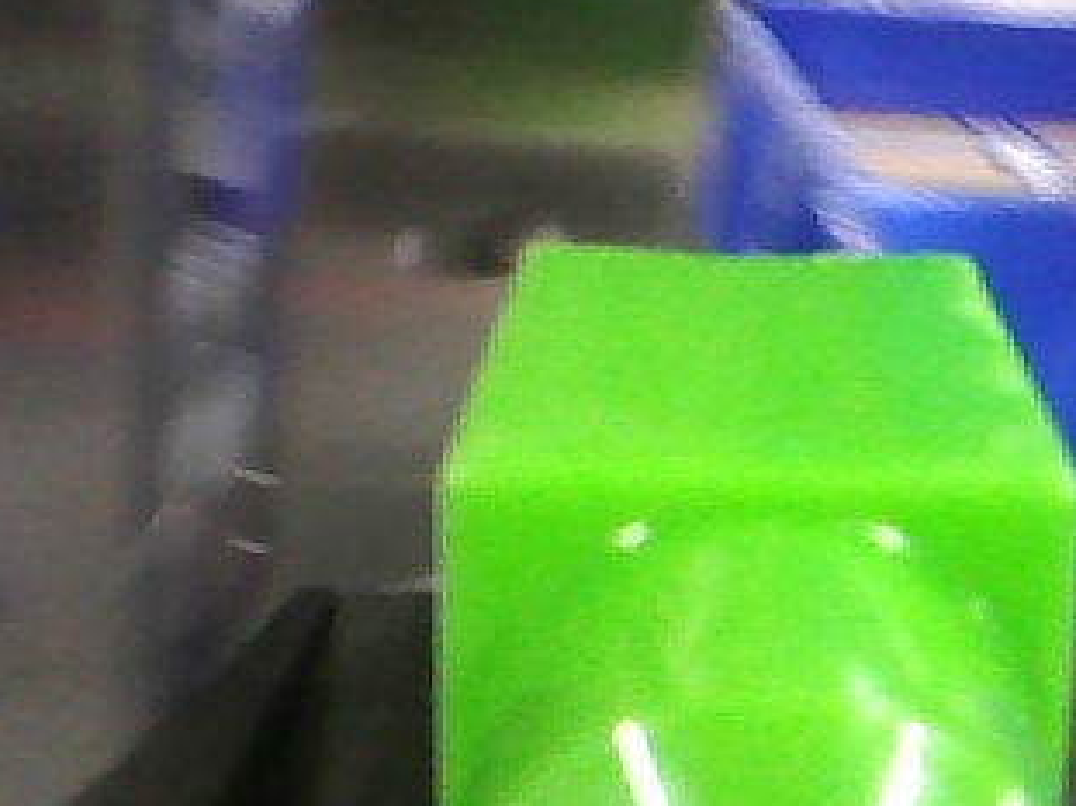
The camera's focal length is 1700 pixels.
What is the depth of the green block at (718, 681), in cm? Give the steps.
Physical size: about 3.3 cm
Endpoints: (437, 681), (1074, 681)
Size in pixels = 1074 - 437 = 637 px
Distance from the camera = focal length * physical size / size in pixels = 1700 * 3.3 / 637 = 8.8 cm
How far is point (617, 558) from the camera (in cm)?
8.8
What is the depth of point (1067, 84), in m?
1.029
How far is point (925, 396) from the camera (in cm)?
9.7
